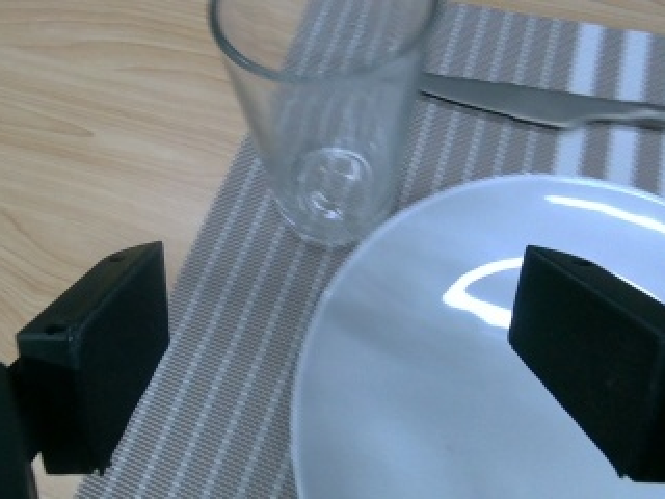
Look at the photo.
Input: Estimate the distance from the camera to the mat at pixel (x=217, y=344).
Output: approx. 19.6cm
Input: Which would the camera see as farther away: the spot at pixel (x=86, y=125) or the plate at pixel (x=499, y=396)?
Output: the spot at pixel (x=86, y=125)
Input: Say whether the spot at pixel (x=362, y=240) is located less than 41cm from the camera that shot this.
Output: yes
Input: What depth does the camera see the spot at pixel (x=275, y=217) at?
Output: approx. 21.9cm
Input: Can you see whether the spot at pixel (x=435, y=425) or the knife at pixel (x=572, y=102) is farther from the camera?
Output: the knife at pixel (x=572, y=102)
